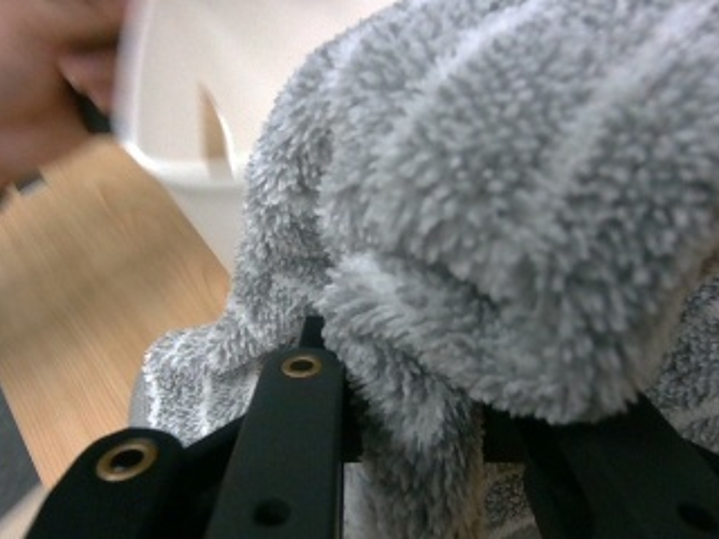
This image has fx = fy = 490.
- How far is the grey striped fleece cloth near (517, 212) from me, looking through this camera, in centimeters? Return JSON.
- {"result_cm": 6.2}
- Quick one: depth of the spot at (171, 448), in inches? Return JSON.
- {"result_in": 2.5}
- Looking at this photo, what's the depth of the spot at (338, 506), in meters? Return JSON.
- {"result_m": 0.052}
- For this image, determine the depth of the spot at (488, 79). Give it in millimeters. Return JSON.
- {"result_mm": 62}
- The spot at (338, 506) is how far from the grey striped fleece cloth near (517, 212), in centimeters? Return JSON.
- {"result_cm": 4.1}
